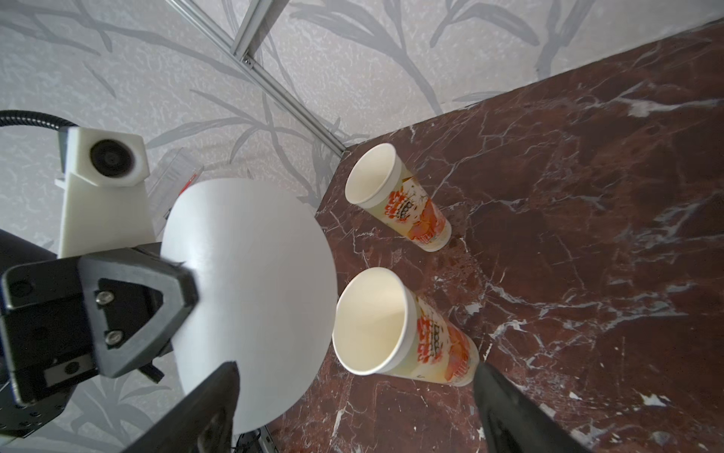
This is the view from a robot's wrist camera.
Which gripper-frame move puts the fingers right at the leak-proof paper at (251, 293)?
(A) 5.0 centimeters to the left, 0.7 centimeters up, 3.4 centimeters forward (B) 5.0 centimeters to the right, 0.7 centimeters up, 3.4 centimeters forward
(A)
